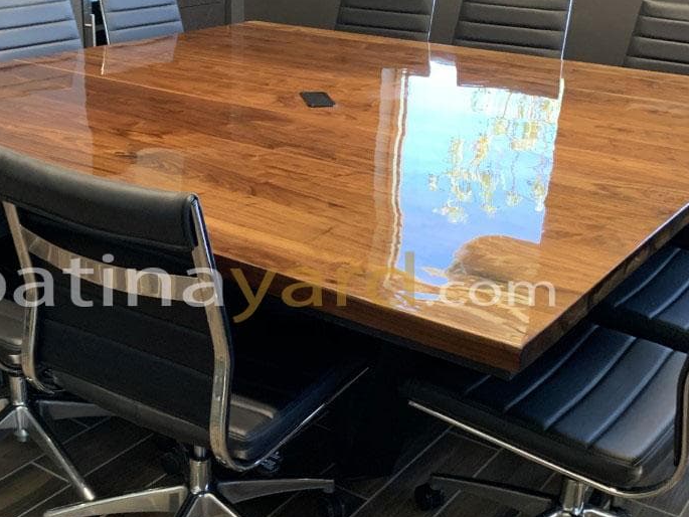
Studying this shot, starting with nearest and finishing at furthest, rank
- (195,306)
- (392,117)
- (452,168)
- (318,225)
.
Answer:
(195,306) < (318,225) < (452,168) < (392,117)

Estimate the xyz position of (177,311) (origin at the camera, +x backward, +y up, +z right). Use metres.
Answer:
(-1.58, -0.09, -0.28)

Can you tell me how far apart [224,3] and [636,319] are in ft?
13.6

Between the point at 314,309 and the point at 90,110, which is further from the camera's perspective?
the point at 90,110

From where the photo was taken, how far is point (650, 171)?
7.45 feet

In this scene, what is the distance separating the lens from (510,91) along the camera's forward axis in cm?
302

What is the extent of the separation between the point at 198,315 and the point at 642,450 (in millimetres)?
785

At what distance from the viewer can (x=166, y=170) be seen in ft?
6.91

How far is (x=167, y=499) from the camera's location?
6.62 ft

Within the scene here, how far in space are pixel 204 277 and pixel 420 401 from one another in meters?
0.54

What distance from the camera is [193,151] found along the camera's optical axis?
2.25 meters

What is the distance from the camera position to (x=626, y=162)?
233 centimetres

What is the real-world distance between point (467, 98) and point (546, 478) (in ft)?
3.66

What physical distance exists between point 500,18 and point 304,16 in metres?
2.03

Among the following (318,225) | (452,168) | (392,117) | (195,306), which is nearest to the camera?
(195,306)

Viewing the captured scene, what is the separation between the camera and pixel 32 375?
1829mm

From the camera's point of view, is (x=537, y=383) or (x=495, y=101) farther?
(x=495, y=101)

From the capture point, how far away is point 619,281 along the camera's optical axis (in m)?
1.77

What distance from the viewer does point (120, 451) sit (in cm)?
246

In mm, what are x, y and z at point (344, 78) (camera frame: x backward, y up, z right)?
(-3089, 572, -3)

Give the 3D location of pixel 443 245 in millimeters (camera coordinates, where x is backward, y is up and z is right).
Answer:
(-1768, 22, 177)

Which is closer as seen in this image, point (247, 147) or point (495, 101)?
point (247, 147)

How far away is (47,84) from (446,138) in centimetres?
125
